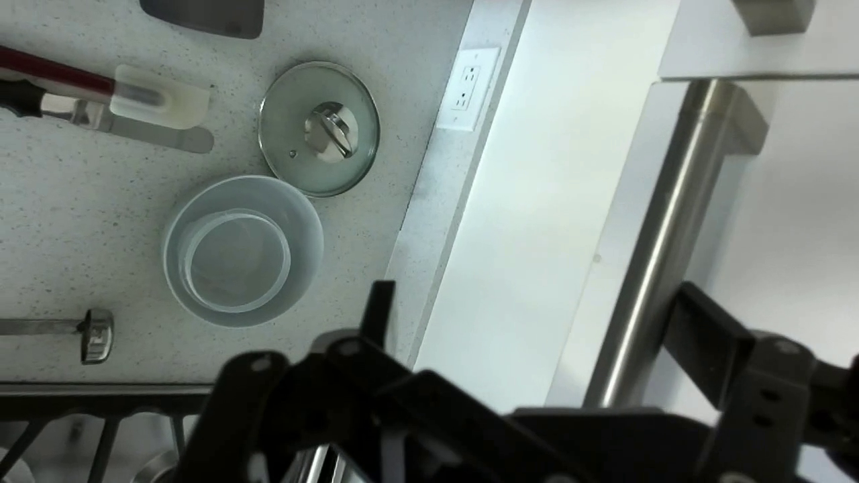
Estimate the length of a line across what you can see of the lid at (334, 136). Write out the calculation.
Physical size ≈ 16.8 cm
Edge pixels: (266, 95), (373, 160)
Apparent size = √((373 - 266)² + (160 - 95)²) = 125 px
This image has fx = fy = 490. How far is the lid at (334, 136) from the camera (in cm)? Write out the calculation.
Distance = focal length × physical size / apparent size = 490 × 16.8 / 125 = 65.9 cm
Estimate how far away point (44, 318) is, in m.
0.499
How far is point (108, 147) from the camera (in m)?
0.502
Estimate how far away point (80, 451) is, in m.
0.595
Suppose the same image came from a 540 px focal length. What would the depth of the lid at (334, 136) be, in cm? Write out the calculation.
Distance = focal length × physical size / apparent size = 540 × 16.8 / 125 = 72.6 cm
